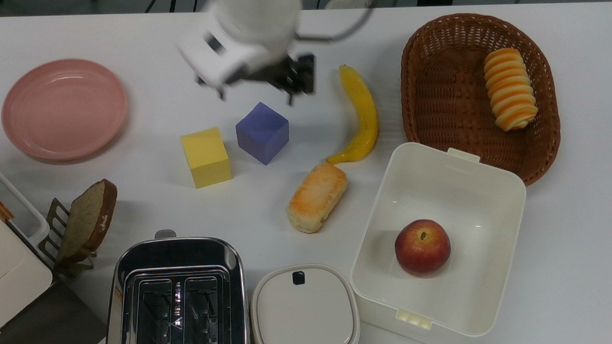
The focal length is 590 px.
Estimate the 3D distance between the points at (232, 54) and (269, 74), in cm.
8.7
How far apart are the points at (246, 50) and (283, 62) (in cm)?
9.0
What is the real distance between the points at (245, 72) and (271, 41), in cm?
8.1
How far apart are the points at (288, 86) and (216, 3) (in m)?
0.181
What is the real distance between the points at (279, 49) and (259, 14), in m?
0.074
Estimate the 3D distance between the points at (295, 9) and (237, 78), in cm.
16.0
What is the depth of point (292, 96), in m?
0.782
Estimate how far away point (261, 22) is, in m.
0.566
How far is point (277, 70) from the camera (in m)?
0.683
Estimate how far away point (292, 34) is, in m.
0.617
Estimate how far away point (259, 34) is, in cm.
58.2
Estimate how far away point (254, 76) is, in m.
0.679
